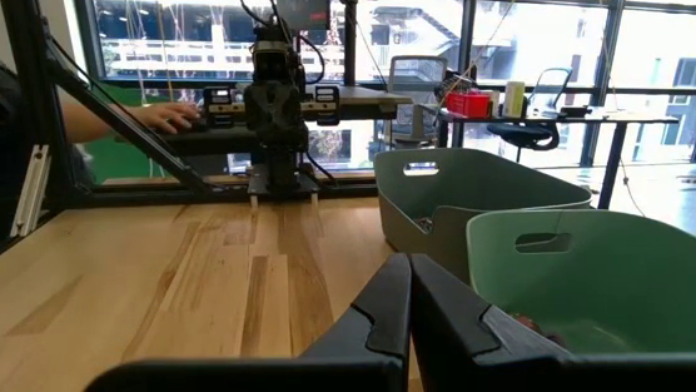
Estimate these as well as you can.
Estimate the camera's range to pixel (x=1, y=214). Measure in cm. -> around 69.9 centimeters
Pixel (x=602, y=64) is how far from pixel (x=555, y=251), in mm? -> around 4656 millimeters
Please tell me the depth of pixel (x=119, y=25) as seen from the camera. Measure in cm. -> around 330.4 centimeters
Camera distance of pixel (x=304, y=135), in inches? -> around 28.1 inches
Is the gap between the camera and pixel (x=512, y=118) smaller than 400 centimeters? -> yes
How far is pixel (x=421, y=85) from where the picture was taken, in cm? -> around 327.2 centimeters
